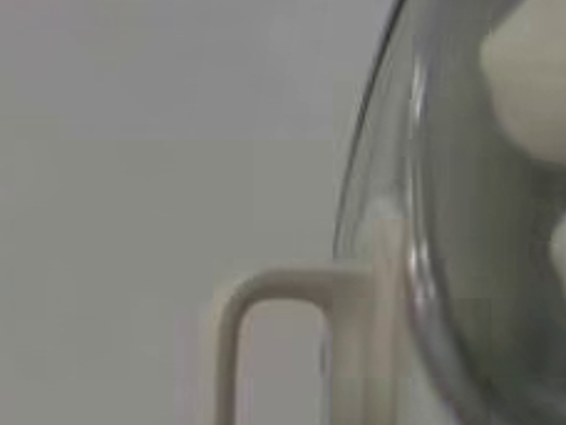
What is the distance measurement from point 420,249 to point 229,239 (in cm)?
23.5

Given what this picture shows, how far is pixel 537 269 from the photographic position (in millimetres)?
324

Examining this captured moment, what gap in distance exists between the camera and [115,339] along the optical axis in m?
0.533

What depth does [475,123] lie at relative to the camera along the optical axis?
0.350 meters

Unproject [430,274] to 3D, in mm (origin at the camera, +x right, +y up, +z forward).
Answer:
(56, -25, 326)

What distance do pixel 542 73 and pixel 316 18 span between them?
276mm

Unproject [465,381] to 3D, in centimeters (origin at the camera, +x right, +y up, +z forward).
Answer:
(6.2, -5.9, 29.0)

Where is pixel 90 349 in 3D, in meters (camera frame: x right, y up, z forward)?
(-0.129, -0.091, 0.530)

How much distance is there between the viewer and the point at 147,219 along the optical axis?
21.31 inches

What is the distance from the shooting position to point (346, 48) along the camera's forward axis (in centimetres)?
56.8

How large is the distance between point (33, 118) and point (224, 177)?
13.2cm

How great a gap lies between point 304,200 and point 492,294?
25.1 cm

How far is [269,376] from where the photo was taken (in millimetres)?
546

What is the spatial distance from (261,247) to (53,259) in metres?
0.140

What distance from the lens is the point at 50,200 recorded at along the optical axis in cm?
53.0

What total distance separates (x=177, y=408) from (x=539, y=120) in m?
0.319

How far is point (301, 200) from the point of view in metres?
0.559

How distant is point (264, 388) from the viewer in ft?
1.787
